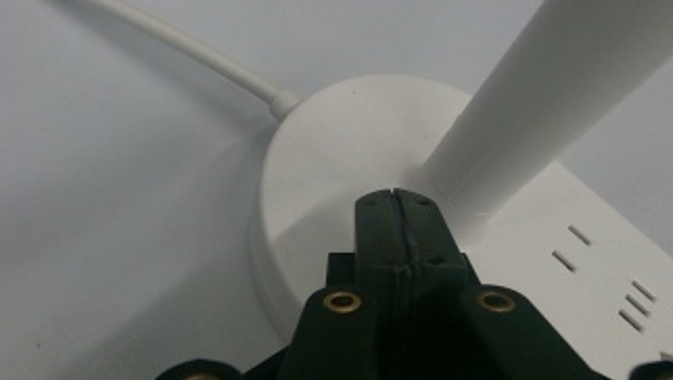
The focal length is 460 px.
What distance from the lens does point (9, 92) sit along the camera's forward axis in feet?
0.48

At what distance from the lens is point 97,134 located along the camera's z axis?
0.480 ft

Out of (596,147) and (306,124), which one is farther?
(596,147)

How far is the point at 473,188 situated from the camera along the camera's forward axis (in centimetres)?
9.3

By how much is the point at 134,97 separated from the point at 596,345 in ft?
0.53

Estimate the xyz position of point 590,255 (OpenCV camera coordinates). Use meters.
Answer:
(0.076, 0.020, 0.133)

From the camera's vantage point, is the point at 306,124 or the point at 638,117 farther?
the point at 638,117

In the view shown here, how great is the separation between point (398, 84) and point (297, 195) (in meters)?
0.06

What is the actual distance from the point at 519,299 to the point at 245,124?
11.8cm

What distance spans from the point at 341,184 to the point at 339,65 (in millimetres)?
84

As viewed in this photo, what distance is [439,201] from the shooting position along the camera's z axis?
9.8 cm

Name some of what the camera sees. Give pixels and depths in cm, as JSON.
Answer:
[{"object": "lamp stem", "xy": [577, 76], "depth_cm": 7.4}]

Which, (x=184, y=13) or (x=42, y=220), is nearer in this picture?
(x=42, y=220)

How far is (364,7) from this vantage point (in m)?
0.21

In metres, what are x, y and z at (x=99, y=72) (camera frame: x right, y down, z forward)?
(-0.082, -0.041, 0.159)

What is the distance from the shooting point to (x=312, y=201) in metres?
0.12

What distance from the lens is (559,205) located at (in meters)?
0.14

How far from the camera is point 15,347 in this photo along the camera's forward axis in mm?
112
